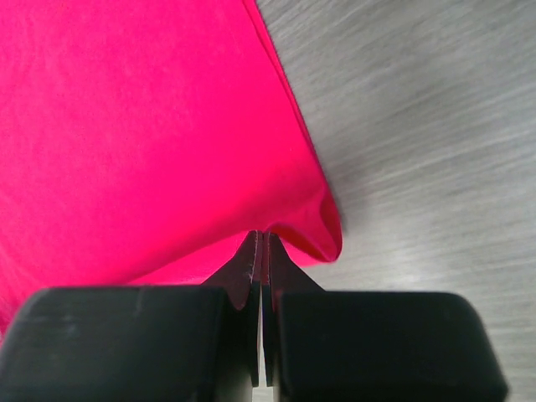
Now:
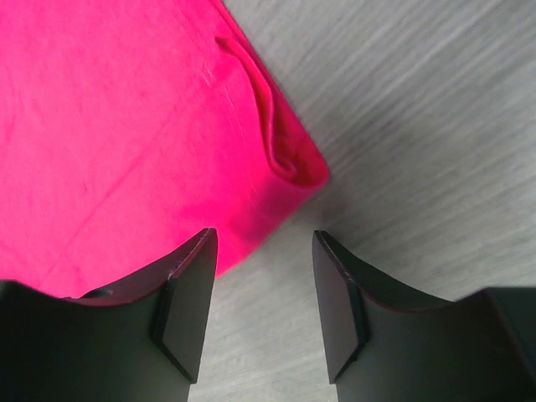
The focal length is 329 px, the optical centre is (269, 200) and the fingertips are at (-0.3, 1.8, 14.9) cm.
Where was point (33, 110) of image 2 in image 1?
[58, 71]
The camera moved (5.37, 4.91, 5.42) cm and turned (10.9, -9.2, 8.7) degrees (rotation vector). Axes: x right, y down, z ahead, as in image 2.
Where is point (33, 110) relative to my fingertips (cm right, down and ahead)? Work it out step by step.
In image 1: (58, 71)
Lens distortion: small
Without the rotation = (58, 71) rotated by (-10.9, 9.2, -8.7) degrees = (123, 171)
Parallax in x = 123 - 33 = 90 px
Pixels from centre = 123 - 269 = -146 px
Depth = (focal length * move right - pixels from centre * move ahead) / parallax = (329 * 5.37 - (-146) * 5.42) / 90 = (1766.73 - (-791.32)) / 90 = 2558.05 / 90 = 28.4 cm
Right of the camera: about -20.6 cm
Down from the camera: about -7.8 cm
Offset = (right, down, depth) - fingertips = (-20.6, -7.8, 28.4) - (-0.3, 1.8, 14.9) = (-20.3, -9.6, 13.5) cm
Would closing now pinch that exact spot? no
